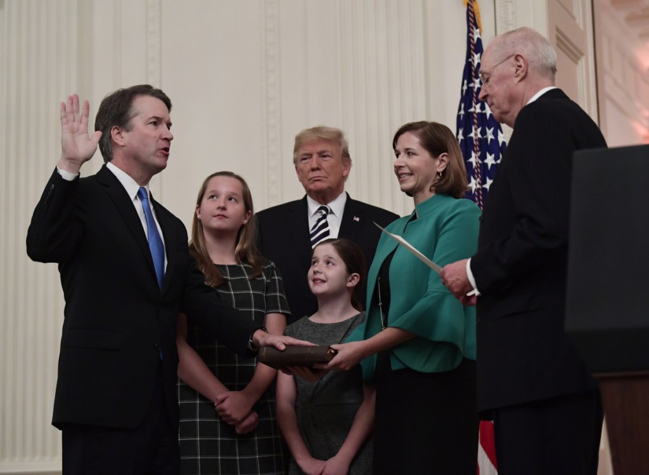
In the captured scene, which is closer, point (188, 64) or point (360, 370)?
point (360, 370)

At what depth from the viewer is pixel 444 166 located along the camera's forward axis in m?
3.47

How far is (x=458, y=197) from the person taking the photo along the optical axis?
3480 mm

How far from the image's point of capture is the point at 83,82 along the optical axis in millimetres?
6223

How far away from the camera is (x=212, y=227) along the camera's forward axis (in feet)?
12.2

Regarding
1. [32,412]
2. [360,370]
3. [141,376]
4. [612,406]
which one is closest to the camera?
[612,406]

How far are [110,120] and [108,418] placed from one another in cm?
108

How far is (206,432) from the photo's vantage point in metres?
3.38

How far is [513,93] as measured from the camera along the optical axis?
2748 mm

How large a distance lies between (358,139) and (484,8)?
118 centimetres

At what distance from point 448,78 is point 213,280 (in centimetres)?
306

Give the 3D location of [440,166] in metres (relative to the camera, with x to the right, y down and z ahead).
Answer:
(0.44, -0.27, 3.47)

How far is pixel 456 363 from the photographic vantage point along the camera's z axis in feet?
10.4

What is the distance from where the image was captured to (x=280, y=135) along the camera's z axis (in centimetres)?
616

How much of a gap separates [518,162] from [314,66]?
12.9ft

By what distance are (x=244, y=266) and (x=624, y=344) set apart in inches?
89.8

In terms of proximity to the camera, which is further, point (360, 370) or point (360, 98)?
point (360, 98)

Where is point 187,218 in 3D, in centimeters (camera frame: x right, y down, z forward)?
(-91, -13, 606)

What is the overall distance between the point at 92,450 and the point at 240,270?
44.6 inches

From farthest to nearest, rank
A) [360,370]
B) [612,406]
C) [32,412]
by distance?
[32,412] > [360,370] > [612,406]

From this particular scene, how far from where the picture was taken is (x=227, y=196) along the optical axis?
3.78 metres

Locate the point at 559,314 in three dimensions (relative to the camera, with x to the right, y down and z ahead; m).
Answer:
(0.62, 0.20, 2.41)

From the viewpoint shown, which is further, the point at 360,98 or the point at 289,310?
the point at 360,98
